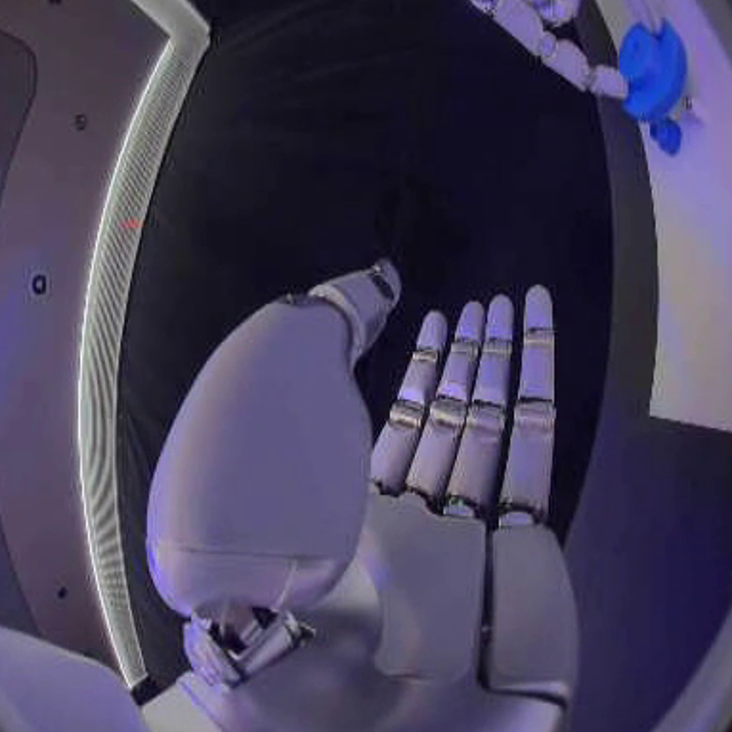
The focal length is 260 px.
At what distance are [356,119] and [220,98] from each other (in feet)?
2.505

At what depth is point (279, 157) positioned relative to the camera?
0.624 m

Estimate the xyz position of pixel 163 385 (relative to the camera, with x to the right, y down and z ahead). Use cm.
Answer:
(-83.3, 7.8, 86.2)

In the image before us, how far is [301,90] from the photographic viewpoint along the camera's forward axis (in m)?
0.599

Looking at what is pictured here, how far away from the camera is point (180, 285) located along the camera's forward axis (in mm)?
803

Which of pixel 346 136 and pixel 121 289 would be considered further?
pixel 121 289

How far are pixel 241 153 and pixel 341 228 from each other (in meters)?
0.495

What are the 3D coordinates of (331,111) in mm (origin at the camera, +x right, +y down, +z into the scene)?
(-86, -554, 562)

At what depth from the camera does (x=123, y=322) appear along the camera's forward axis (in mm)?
1061

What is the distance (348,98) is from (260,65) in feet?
1.710

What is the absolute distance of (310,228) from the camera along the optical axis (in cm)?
58.7

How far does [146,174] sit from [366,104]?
1257 mm

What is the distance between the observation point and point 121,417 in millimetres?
1103

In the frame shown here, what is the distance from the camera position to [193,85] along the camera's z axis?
0.867 metres

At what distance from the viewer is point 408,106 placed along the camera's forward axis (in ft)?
1.596

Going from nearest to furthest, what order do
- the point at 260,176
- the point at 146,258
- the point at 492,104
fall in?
the point at 492,104 < the point at 260,176 < the point at 146,258

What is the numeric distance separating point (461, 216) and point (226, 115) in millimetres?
958

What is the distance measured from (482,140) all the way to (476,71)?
7.28 inches

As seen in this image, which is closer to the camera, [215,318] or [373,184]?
[373,184]

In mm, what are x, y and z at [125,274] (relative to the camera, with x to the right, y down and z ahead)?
(-1323, -384, 993)

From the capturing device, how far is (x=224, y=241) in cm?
70.5

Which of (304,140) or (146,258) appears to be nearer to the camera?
(304,140)

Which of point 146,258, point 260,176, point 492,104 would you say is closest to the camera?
point 492,104
